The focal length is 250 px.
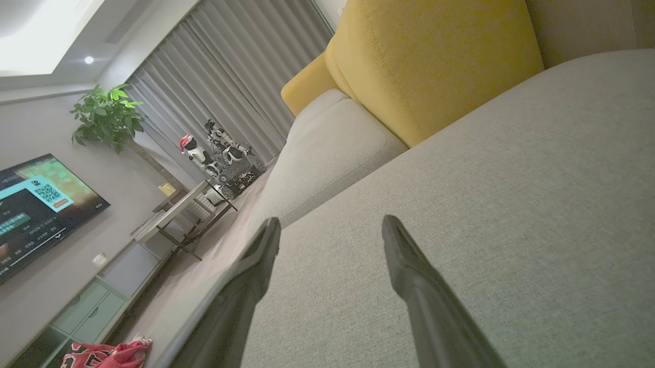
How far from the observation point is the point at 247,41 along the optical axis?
10.717 ft

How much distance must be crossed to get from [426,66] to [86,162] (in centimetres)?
364.9

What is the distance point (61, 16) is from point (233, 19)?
68.36 inches

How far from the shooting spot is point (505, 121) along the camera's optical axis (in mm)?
335

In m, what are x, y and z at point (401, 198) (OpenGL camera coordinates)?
(0.100, 0.009, -0.338)

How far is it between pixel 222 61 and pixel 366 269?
156.37 inches

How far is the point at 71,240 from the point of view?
220.5 cm

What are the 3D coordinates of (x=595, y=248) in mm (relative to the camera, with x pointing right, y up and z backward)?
(185, -30, -166)

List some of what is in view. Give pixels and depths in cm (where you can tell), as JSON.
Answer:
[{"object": "television", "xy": [35, 209]}, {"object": "plant", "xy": [104, 112], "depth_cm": 279.6}]

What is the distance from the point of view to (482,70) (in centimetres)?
49.9

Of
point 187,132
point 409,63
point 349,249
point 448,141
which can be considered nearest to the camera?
point 349,249

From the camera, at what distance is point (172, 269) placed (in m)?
2.638

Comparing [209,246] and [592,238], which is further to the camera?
[209,246]

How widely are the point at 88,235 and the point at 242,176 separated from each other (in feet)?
5.638

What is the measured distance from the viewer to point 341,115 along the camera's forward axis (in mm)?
1154

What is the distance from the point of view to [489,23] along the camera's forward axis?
46.0 centimetres

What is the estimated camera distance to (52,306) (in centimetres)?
185.2

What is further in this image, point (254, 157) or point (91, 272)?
point (254, 157)
